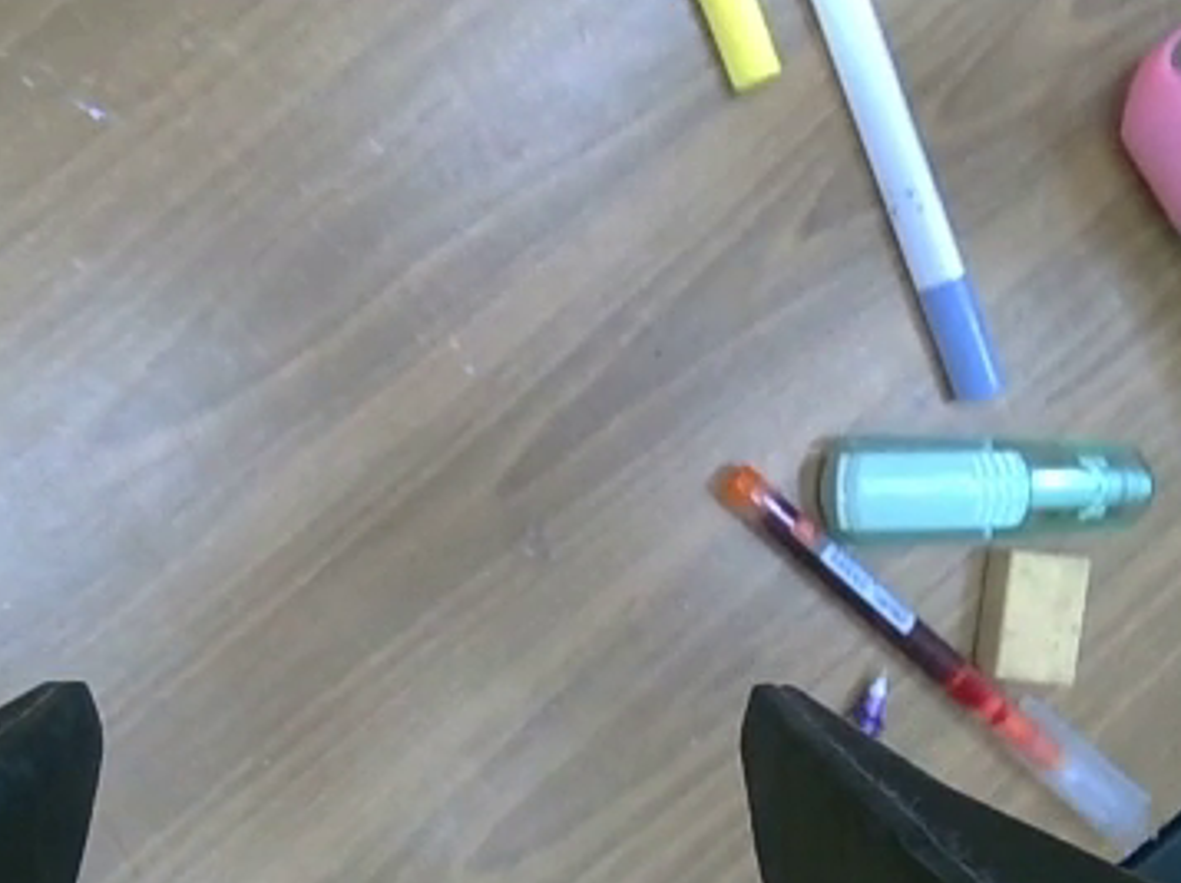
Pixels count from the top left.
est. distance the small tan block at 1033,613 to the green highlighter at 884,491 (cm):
5.1
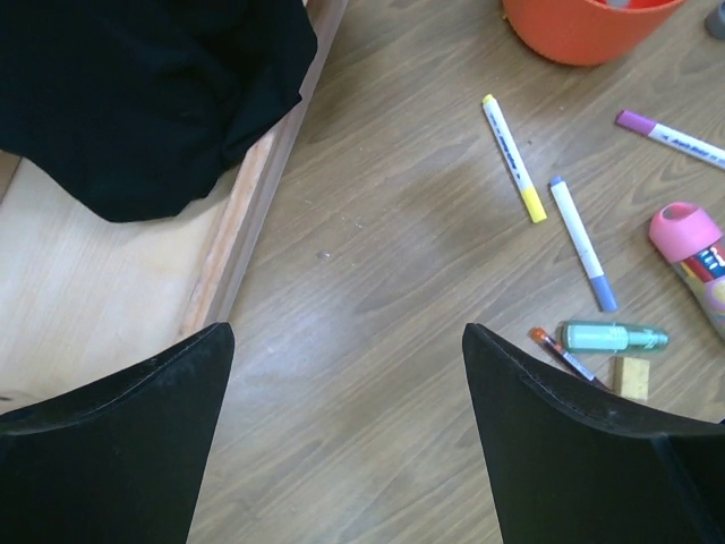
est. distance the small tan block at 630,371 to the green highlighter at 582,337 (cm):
4.7
